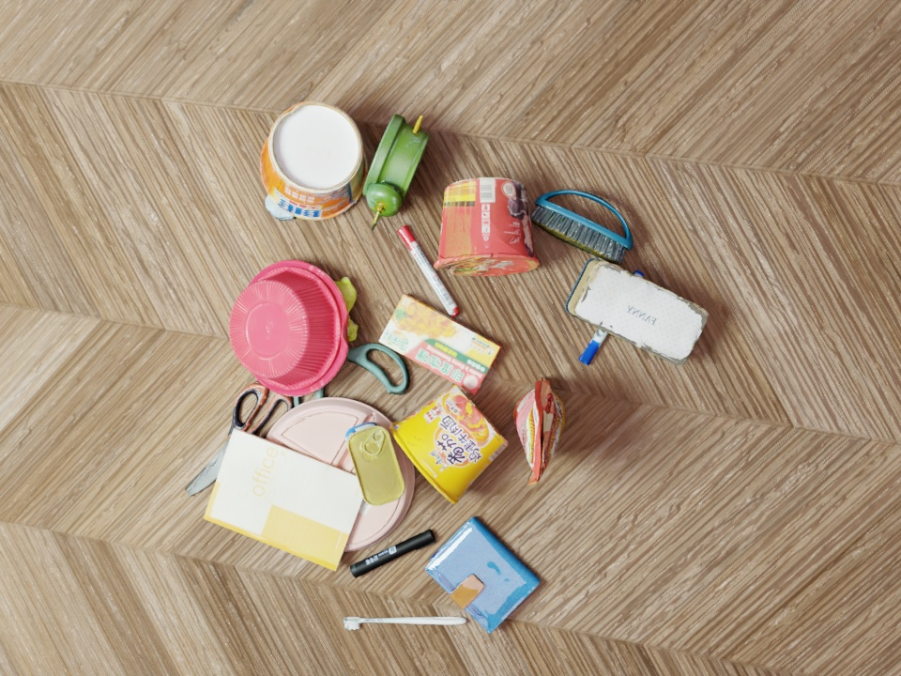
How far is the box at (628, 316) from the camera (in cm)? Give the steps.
Opposite edges: (572, 286), (696, 342)
Real size parallel to the image plane ≈ 17.9 cm
Apparent size = sqrt((696 - 572)^2 + (342 - 286)^2) = 136 px
Focal length ≈ 860 px
Depth = focal length * real size / apparent size = 860 * 17.9 / 136 = 113.2 cm
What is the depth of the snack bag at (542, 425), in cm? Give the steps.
Opposite edges: (546, 378), (531, 484)
Real size parallel to the image plane ≈ 13.6 cm
Apparent size = sqrt((546 - 531)^2 + (484 - 378)^2) = 107 px
Depth = focal length * real size / apparent size = 860 * 13.6 / 107 = 109.3 cm
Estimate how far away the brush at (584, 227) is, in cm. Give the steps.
Opposite edges: (536, 199), (633, 244)
Real size parallel to the image plane ≈ 14.3 cm
Apparent size = sqrt((633 - 536)^2 + (244 - 199)^2) = 107 px
Depth = focal length * real size / apparent size = 860 * 14.3 / 107 = 114.9 cm
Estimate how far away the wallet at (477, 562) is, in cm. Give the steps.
Opposite edges: (447, 540), (516, 608)
Real size parallel to the image plane ≈ 13.5 cm
Apparent size = sqrt((516 - 447)^2 + (608 - 540)^2) = 97 px
Depth = focal length * real size / apparent size = 860 * 13.5 / 97 = 119.7 cm
